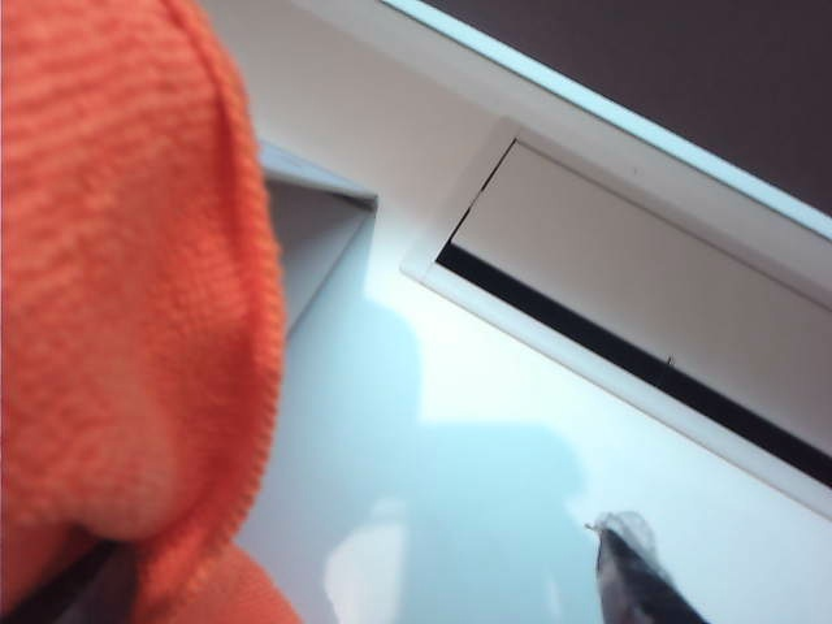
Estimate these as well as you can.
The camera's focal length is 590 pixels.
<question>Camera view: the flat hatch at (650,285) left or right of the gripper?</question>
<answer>Right.</answer>
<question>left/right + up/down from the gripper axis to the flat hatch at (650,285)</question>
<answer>Right by 12.1 cm and down by 6.6 cm.</answer>
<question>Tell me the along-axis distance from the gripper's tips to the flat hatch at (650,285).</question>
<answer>20.5 cm.</answer>
